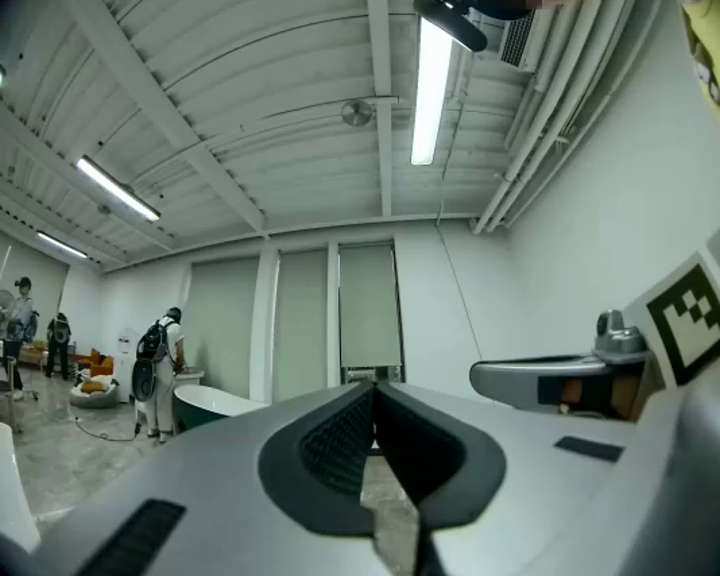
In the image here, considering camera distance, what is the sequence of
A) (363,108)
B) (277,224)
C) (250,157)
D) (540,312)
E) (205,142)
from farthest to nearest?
(277,224), (540,312), (250,157), (205,142), (363,108)

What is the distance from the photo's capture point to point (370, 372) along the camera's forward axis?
89.98 inches

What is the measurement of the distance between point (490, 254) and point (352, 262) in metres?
1.803

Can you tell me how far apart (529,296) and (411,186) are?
1.950 metres

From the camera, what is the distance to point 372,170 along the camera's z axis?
193.6 centimetres

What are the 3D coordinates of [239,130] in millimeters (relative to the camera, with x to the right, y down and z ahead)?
(-918, -1179, 1170)

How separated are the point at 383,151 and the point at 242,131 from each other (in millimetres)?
1249

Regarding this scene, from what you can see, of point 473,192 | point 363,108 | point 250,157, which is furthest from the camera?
point 473,192

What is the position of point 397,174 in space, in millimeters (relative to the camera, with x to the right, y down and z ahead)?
(391, -1212, 1979)

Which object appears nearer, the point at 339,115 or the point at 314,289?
the point at 339,115

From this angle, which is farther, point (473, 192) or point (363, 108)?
point (473, 192)

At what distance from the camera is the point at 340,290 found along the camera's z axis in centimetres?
259.6

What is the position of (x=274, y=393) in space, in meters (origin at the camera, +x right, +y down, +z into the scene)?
(-1.042, 1.281, 2.234)

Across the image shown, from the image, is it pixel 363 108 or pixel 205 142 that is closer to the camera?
pixel 363 108

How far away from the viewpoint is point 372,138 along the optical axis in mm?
1567

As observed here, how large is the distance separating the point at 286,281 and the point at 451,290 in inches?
82.55

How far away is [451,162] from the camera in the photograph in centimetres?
179.3

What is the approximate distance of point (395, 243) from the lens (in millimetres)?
2504

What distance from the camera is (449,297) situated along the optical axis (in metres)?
2.227

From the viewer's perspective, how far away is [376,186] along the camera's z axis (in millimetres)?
2168

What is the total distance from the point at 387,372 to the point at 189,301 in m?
3.227

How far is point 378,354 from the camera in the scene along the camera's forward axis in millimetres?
2321

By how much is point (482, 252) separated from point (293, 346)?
2.633 metres
